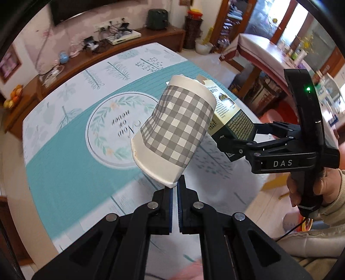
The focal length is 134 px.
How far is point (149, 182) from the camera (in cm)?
24.5
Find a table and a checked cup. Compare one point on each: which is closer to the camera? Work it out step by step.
Table: pixel (65, 163), depth ≈ 23.2 cm
Checked cup: pixel (175, 131), depth ≈ 10.0 cm
Comparison: 10.0 < 23.2
Closer to the camera: checked cup
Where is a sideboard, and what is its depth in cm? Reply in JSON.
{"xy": [138, 44], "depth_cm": 103.8}
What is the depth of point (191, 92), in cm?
10.0
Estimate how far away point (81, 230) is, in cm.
18.4
